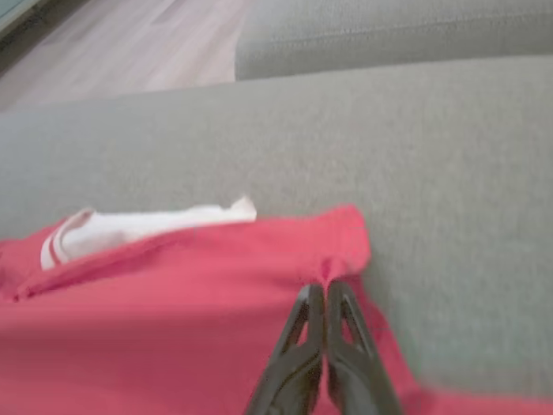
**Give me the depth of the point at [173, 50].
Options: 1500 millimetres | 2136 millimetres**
1500 millimetres

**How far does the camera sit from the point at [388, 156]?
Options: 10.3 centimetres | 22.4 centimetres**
22.4 centimetres

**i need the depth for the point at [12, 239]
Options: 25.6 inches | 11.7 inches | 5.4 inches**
11.7 inches

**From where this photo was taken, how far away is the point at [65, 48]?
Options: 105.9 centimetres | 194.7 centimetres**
194.7 centimetres

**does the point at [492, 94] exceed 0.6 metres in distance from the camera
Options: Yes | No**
No

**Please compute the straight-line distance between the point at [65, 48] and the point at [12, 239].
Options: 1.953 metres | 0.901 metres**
1.953 metres

